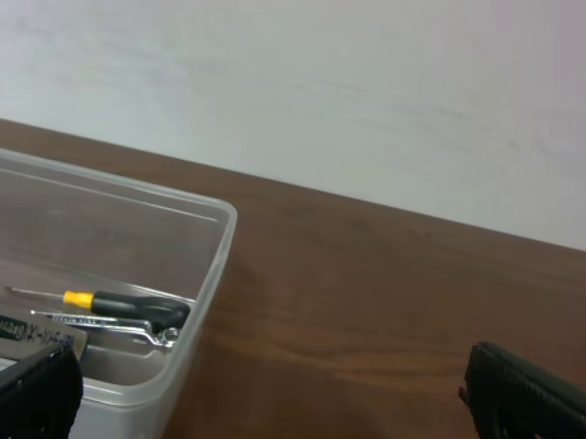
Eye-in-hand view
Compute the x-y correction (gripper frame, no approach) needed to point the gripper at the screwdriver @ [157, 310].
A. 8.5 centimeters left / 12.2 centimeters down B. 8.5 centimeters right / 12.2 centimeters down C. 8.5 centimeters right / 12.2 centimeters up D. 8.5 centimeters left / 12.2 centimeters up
A. 8.5 centimeters left / 12.2 centimeters down

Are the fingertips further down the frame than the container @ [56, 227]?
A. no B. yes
B. yes

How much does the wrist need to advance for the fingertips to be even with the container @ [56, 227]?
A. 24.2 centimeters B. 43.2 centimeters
A. 24.2 centimeters

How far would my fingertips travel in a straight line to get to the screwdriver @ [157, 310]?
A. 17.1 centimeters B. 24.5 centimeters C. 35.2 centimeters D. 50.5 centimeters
B. 24.5 centimeters

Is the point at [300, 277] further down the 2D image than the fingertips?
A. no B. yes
A. no

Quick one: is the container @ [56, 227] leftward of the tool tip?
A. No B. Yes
B. Yes

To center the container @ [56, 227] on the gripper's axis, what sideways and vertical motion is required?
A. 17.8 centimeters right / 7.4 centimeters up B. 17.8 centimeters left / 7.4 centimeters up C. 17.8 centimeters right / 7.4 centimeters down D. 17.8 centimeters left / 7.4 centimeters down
D. 17.8 centimeters left / 7.4 centimeters down

